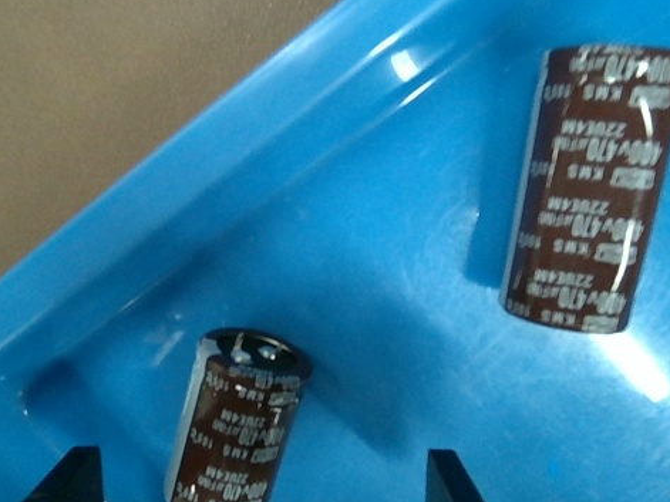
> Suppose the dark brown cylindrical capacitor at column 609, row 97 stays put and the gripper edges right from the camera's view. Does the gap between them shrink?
yes
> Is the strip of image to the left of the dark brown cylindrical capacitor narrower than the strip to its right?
no
